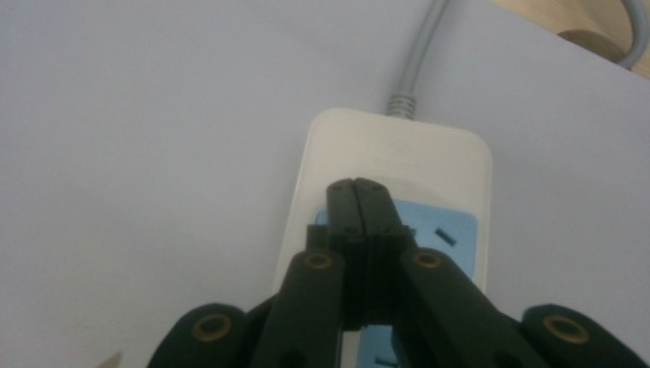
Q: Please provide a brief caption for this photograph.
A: Gripper above a power strip
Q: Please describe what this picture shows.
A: A black gripper is positioned over a white power strip with a blue socket panel and a grey cable, which lies on a pale surface.
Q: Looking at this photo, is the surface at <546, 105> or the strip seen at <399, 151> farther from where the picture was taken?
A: the surface at <546, 105>
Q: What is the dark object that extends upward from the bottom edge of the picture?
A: It is a black mechanical gripper with its jaws held together.
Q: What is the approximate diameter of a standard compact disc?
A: A standard compact disc is approximately 12 centimetres in diameter.
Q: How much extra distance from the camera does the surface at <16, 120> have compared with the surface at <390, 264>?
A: 8.5 centimeters
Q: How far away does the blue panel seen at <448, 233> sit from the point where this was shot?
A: 11.9 centimeters
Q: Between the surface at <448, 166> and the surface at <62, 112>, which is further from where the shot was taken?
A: the surface at <62, 112>
